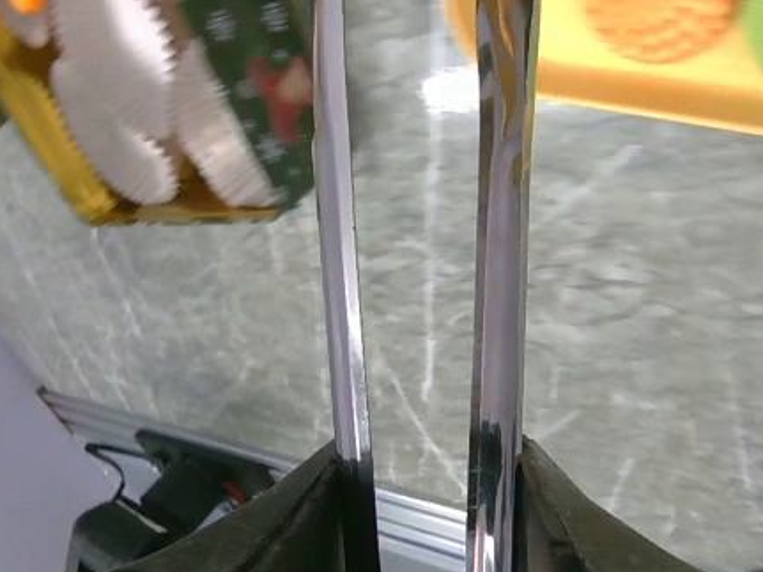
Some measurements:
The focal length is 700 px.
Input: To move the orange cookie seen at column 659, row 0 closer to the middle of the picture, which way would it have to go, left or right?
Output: left
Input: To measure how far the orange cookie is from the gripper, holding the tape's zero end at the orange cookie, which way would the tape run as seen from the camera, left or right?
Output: left
